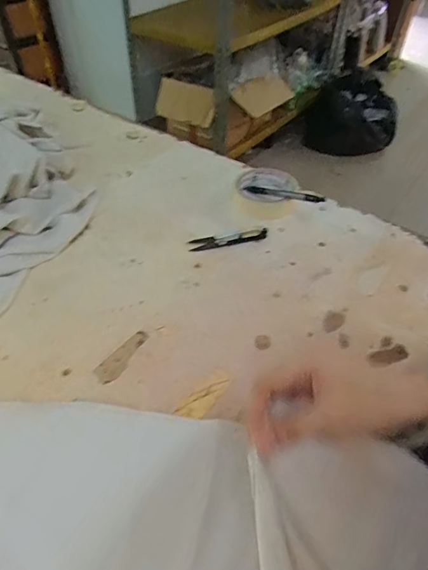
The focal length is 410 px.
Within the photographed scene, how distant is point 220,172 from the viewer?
0.618 meters

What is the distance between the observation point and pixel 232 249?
513 millimetres

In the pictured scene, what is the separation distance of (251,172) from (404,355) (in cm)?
33.6

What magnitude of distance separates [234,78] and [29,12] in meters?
0.891

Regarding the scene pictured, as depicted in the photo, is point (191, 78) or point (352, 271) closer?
point (352, 271)

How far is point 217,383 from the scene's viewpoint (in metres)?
0.392

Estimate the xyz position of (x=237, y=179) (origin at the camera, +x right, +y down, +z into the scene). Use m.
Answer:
(0.033, -0.148, 0.577)

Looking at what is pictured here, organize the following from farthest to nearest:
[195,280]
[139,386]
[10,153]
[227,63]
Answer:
[227,63], [10,153], [195,280], [139,386]

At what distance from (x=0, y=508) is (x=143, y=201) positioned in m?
0.400

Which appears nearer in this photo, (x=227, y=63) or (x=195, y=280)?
(x=195, y=280)

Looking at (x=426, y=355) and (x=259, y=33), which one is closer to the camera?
(x=426, y=355)

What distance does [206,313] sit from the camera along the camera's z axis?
45.0 cm

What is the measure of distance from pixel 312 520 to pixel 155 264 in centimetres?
32.1

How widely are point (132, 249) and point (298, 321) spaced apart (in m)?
0.225

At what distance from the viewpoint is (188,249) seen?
517 millimetres

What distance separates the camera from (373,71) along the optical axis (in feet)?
7.531

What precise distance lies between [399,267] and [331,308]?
11.1 centimetres

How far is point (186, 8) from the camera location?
1.313 metres

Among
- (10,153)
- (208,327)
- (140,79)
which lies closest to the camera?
(208,327)

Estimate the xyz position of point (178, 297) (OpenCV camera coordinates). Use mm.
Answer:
(-41, 14, 468)

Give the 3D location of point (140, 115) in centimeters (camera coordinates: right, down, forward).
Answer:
(-32.7, -75.4, 182.8)

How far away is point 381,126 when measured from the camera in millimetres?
1947

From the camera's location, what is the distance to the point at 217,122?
1652mm
